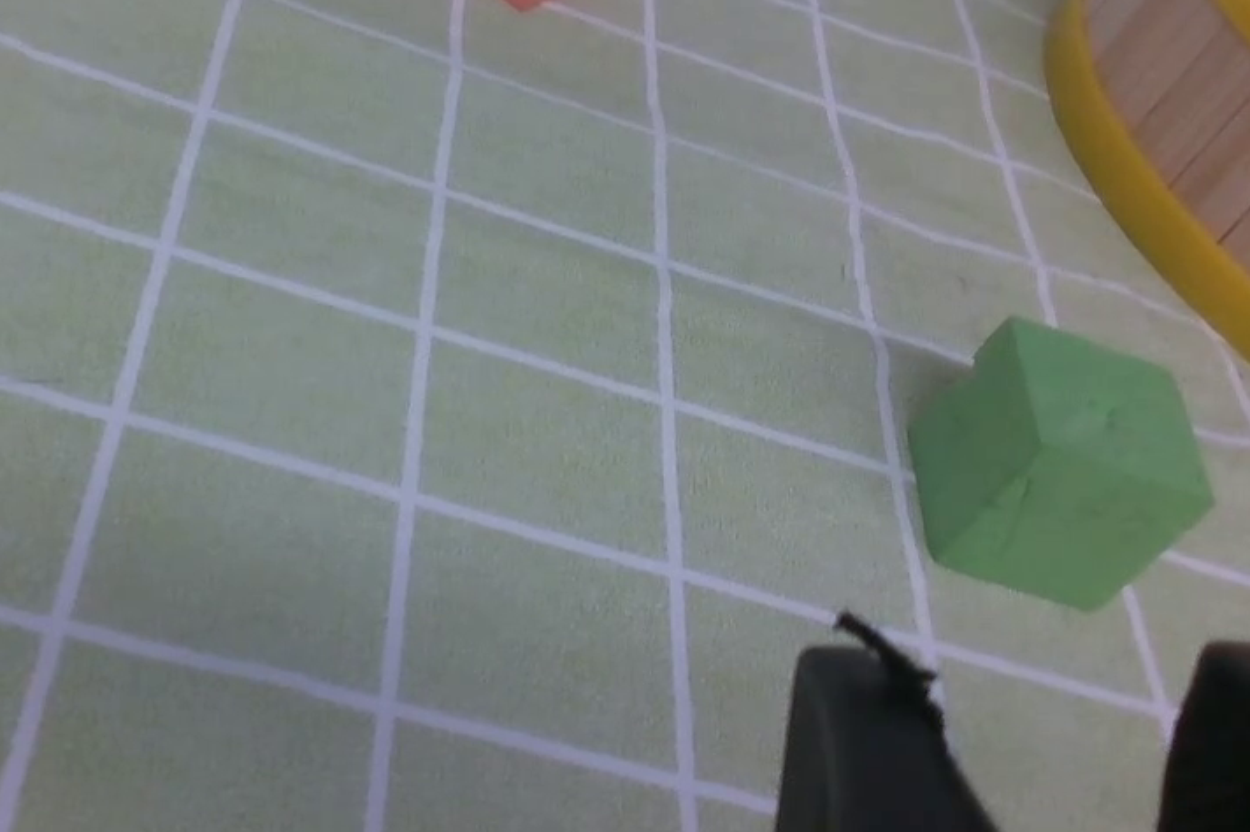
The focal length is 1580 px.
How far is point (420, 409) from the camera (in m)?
0.271
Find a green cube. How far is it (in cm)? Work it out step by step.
Location: (1054, 446)
Edge pixels: (915, 419), (1204, 515)
Size in the image = √((1204 − 915)² + (515 − 419)²) = 305 px
Actual size ≈ 5.3 cm
Depth = focal length × actual size / size in the image = 1580 × 5.3 / 305 = 27.5 cm
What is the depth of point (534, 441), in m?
0.276
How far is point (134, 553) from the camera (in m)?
0.232
